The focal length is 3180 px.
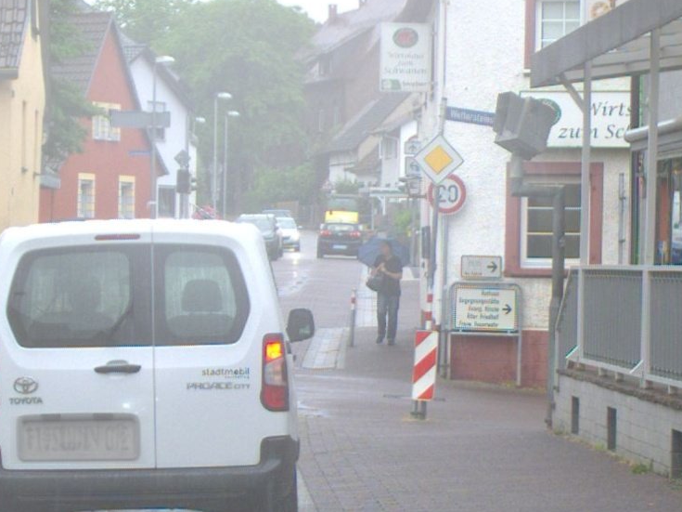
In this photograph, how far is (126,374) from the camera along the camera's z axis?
1632 centimetres

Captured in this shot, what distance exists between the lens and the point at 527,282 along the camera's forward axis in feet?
149

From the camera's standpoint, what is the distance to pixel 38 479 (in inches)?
641

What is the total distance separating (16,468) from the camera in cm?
1626

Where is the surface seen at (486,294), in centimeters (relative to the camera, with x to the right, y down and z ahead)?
(207, 53, 4552)

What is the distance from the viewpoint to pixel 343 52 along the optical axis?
35.0 metres

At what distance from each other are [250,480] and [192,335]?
80cm

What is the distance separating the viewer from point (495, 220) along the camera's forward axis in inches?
1796

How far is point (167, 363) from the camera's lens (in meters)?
16.3

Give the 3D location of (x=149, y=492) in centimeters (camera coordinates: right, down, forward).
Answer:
(-98, 121, 1625)

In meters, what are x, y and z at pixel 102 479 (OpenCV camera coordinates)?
(-1.23, 1.15, 16.39)

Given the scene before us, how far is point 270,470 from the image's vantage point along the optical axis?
1641 cm

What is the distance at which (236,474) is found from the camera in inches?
643
